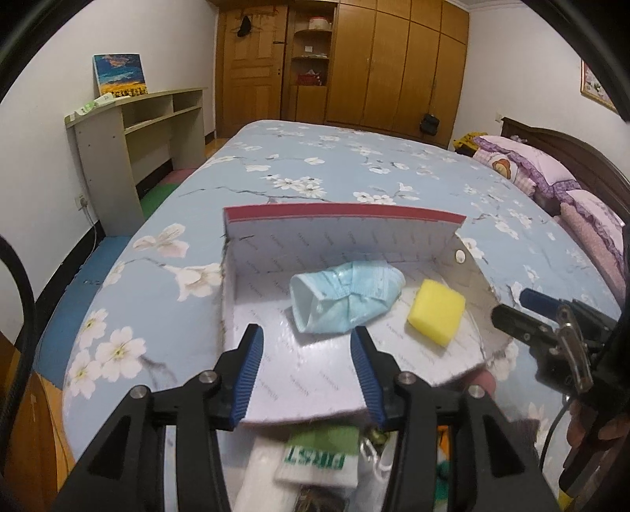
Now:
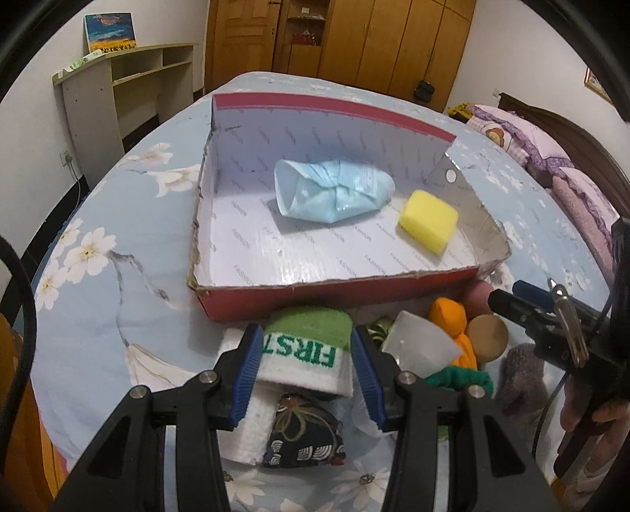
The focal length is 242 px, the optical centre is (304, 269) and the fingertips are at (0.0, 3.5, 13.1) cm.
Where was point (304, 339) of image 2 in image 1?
[320, 450]
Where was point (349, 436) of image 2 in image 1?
[353, 509]
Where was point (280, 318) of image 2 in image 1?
[300, 433]
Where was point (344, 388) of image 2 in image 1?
[351, 481]
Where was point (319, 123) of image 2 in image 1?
[331, 227]
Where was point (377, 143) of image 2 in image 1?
[388, 236]
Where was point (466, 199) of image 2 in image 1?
[475, 280]
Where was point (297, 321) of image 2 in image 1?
[315, 436]
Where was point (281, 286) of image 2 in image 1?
[302, 417]
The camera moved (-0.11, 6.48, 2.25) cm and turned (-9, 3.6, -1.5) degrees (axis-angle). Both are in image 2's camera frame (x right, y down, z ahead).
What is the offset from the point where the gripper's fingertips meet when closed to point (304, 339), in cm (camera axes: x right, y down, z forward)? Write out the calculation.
Match in image 1: (320, 450)
Lens distortion: too large to triangulate
Depth by eye ≈ 12.2 cm
Right of the camera = (x − centre x) × depth ÷ focal length = (304 − 304) × 12.2 ÷ 242 = 0.0 cm
Down from the camera = (y − centre y) × depth ÷ focal length = (339 − 269) × 12.2 ÷ 242 = 3.5 cm
From the fingertips = (right, down, depth) − fingertips = (0.0, 3.5, 12.2) − (0.0, 3.5, 13.1) = (0.0, 0.0, -0.9) cm
Would closing now pinch that exact spot? yes
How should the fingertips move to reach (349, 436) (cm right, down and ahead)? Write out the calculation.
Match in image 1: (353, 509)
Lens distortion: too large to triangulate
Depth by eye ≈ 12.1 cm
Right of the camera ≈ 2.7 cm
Down from the camera ≈ 10.3 cm
From the fingertips = (right, down, depth) − fingertips = (2.7, 10.3, 12.1) − (0.0, 3.5, 13.1) = (2.7, 6.8, -1.0) cm
Would closing now pinch that exact spot? no
